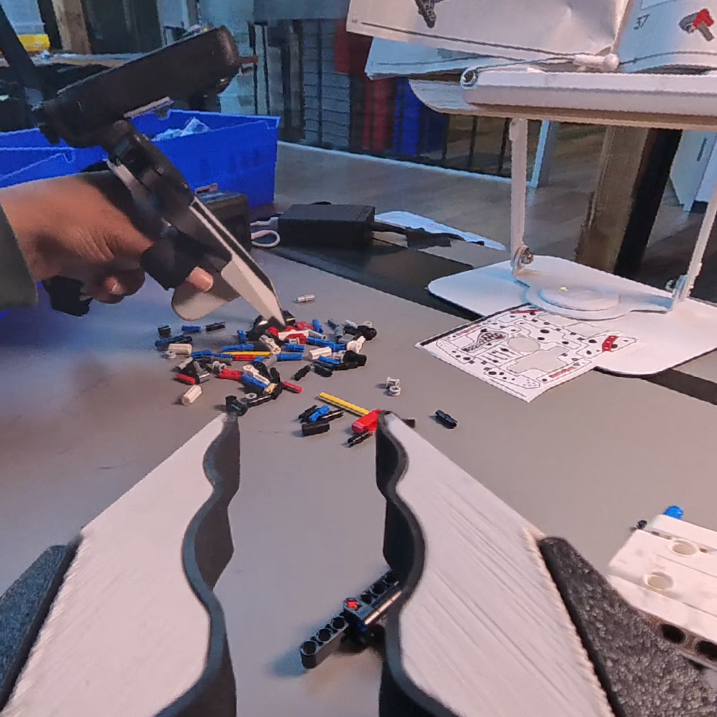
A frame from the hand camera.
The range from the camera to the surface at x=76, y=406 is 0.38 m.
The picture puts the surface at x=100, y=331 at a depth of 0.48 m.
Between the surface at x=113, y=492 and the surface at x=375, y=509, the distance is 0.14 m.
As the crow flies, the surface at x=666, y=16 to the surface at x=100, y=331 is 0.44 m.
